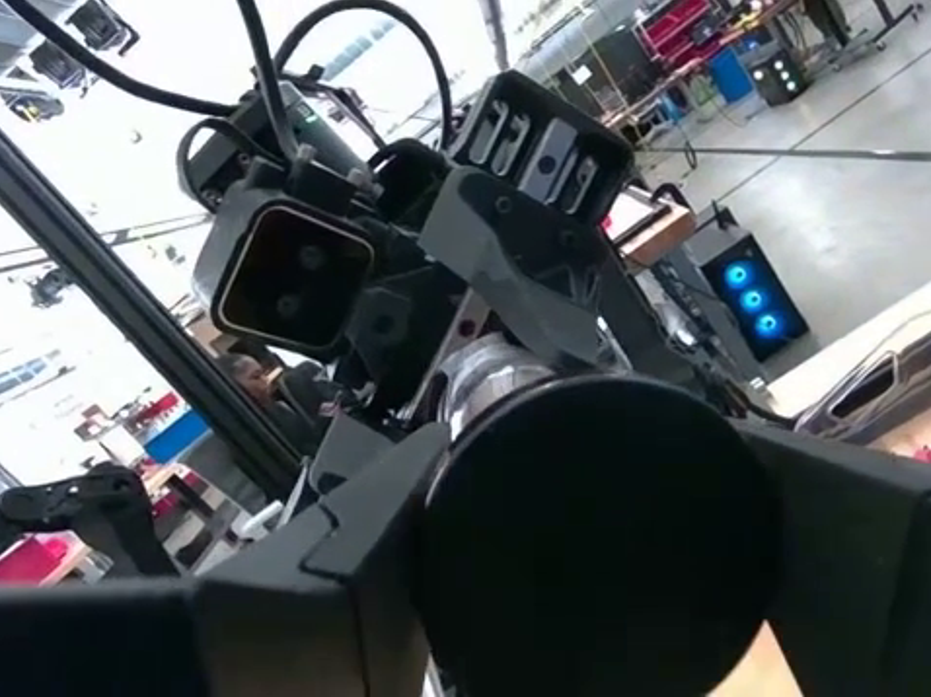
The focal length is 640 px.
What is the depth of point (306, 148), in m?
0.245
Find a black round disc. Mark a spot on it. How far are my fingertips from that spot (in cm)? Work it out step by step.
Where the fingertips would meet: at (594, 454), depth ≈ 10.9 cm
Black round disc: at (596, 583), depth ≈ 7.7 cm
Forward = object depth - fingertip depth = 7.7 - 10.9 = -3.2 cm
Right of the fingertips ≈ -0.3 cm
Down from the fingertips ≈ 1.0 cm
Distance = √(forward² + right² + down²) = √((-3.2)² + (-0.3)² + 1.0²) = 3.4 cm
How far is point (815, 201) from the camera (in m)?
3.840
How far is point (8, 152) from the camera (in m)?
0.776
